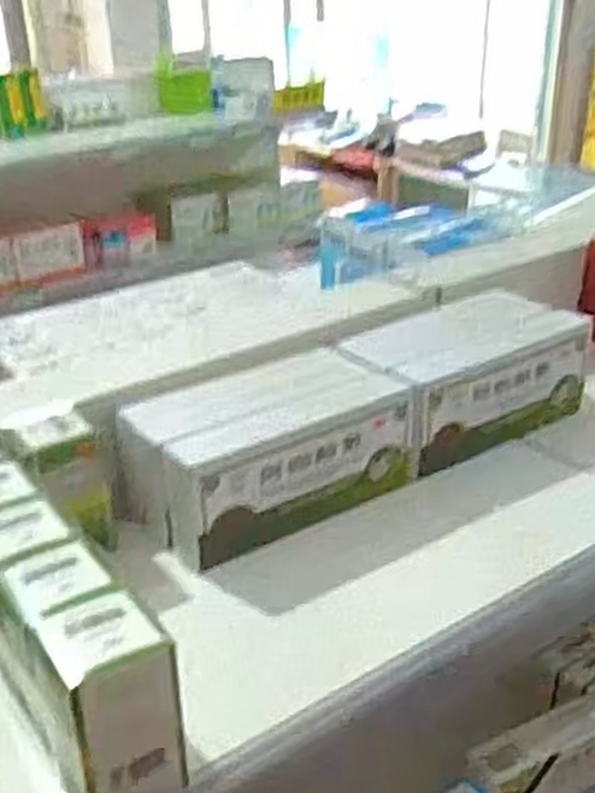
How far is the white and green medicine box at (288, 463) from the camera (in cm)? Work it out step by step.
Edges: (165, 513), (413, 405)
True size ≈ 18.6 cm
Size in pixels = √((413 - 165)² + (513 - 405)²) = 270 px
Focal length ≈ 880 px
Distance = focal length · true size / size in pixels = 880 · 18.6 / 270 = 60.6 cm
